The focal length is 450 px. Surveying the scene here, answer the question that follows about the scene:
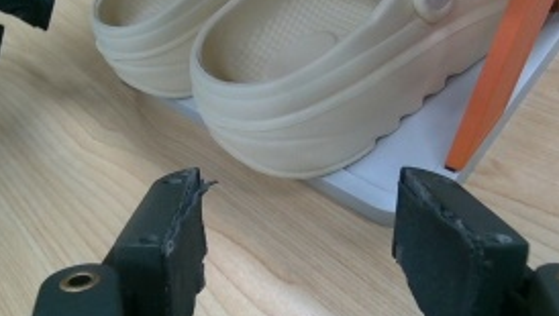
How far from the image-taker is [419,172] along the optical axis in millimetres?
103

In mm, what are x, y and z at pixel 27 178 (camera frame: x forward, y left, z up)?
(270, 157, -13)

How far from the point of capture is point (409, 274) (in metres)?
0.096

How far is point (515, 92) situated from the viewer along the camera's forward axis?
0.658ft

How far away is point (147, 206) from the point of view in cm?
8.2

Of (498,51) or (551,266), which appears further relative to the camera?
(498,51)

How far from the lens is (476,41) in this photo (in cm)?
20.4

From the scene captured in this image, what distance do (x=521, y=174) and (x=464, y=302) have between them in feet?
0.444

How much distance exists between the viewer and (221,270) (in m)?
0.196

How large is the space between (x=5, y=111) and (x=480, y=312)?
0.349 meters

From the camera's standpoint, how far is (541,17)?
0.558ft

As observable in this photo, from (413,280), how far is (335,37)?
145mm

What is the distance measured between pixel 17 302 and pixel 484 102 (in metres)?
0.233

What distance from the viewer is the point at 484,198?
186 millimetres

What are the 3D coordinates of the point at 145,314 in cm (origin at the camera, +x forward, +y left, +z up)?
(7.0, 2.2, -2.6)

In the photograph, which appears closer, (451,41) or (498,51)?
(498,51)

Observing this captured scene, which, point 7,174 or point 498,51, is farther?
point 7,174
